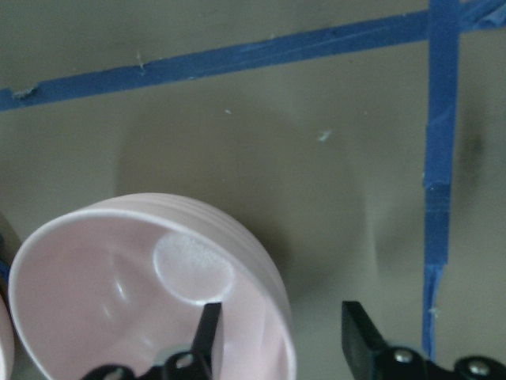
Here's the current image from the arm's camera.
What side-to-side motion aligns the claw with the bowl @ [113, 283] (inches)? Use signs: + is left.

+3.5

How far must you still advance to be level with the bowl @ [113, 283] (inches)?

1.6

